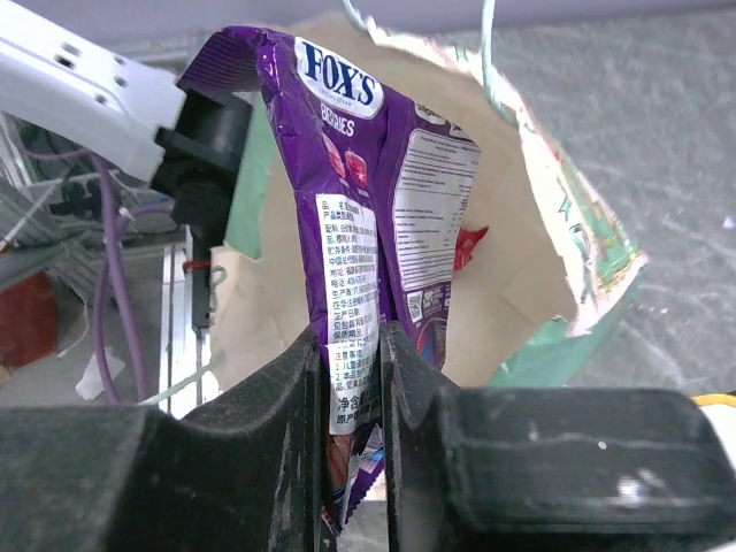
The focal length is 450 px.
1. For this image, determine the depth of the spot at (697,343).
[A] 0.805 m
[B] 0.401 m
[B] 0.401 m
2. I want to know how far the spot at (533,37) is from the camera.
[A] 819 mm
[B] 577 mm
[B] 577 mm
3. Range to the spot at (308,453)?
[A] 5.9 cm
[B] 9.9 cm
[B] 9.9 cm
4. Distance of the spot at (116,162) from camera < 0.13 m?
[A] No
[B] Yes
[A] No
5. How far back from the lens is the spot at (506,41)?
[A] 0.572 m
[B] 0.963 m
[A] 0.572 m
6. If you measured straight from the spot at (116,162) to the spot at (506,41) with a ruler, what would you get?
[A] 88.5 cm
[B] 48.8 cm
[B] 48.8 cm
